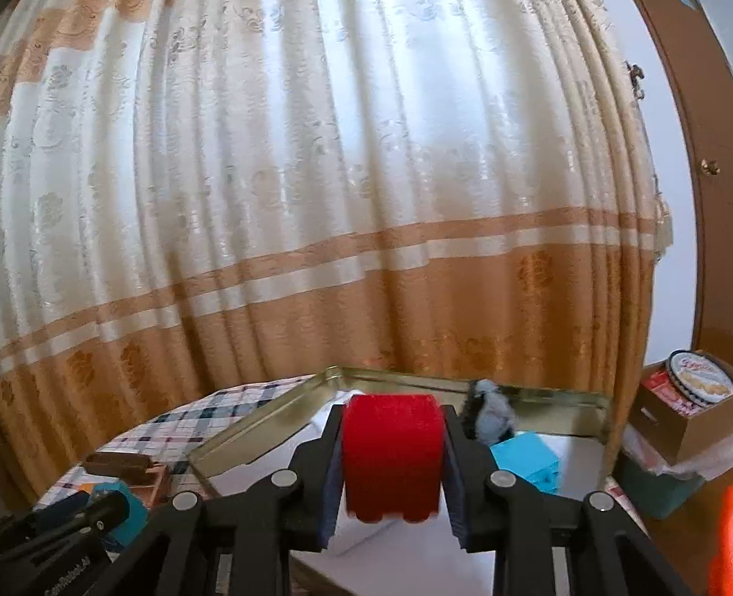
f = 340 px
### Give the depth of the spot at (296, 504) relative to the camera.
[a] 0.019 m [b] 0.068 m [c] 0.036 m [d] 0.131 m
[b]

### does the camera sit more than 0.6 m from the spot at (284, 113)
[a] Yes [b] No
[b]

### Between the spot at (338, 299) and the spot at (402, 46), what's the distance?
[a] 0.231 m [b] 0.488 m
[b]

### Need depth of the spot at (159, 394) from the camera.
[a] 0.552 m [b] 0.286 m
[a]

### What distance separates the spot at (338, 299) from the camera?
[a] 0.891 m [b] 0.470 m [c] 0.247 m [d] 0.130 m
[b]

### From the camera, how far is the spot at (402, 46)?
[a] 0.496 m [b] 0.914 m
[a]

